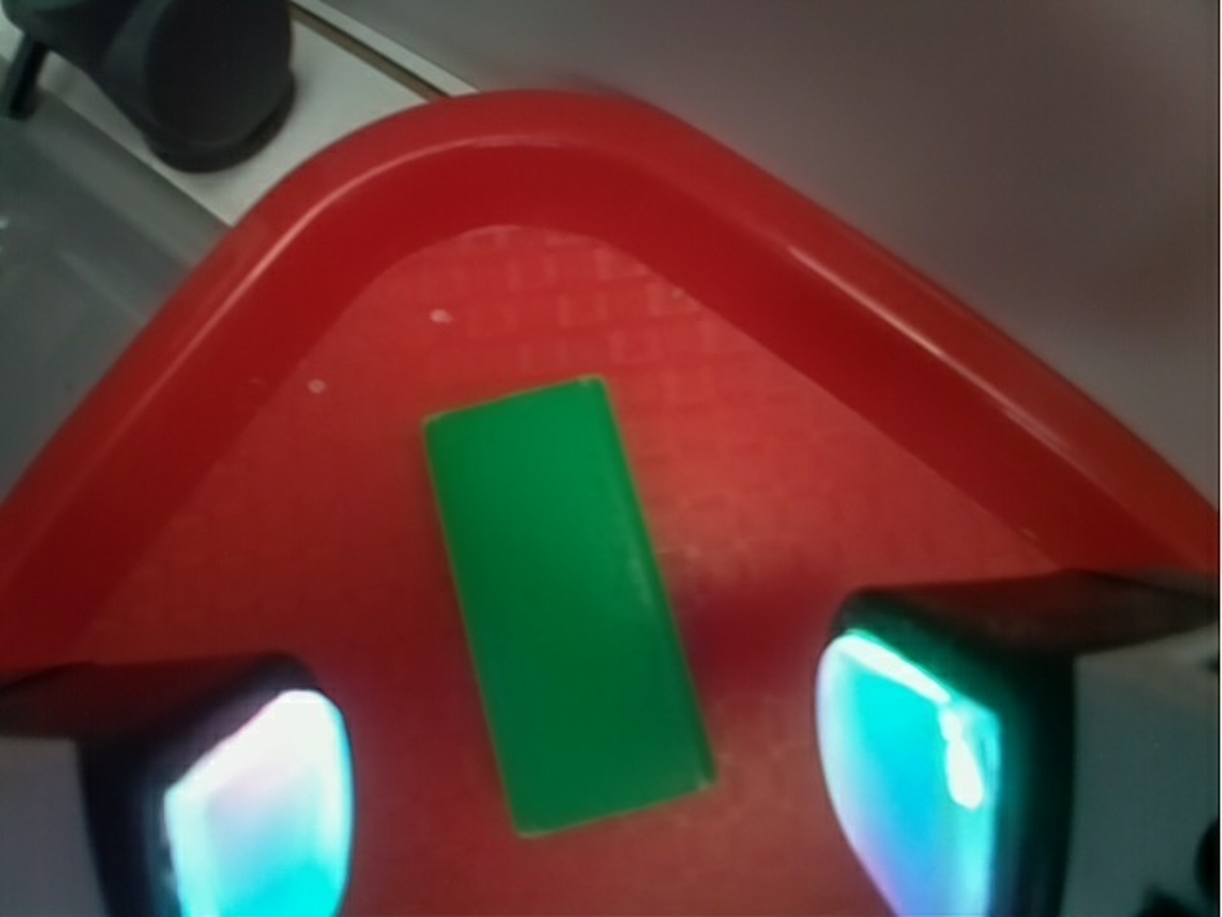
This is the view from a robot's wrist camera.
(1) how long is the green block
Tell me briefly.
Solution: Around 5.9 cm, longest side.
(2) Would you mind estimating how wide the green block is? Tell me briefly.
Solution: Looks like 2.8 cm.
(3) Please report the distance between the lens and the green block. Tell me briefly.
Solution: 8.8 cm, roughly.
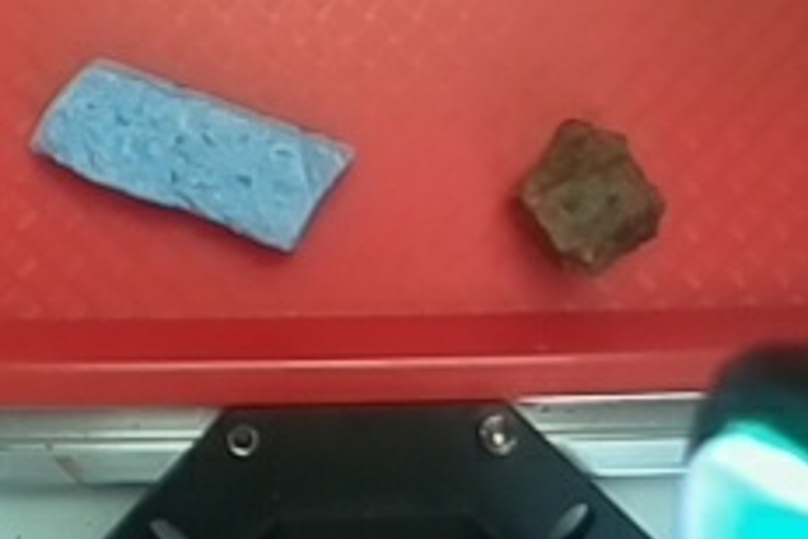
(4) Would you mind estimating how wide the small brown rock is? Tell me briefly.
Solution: Looks like 3.0 cm.
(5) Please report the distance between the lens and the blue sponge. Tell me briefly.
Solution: 27.0 cm, roughly.
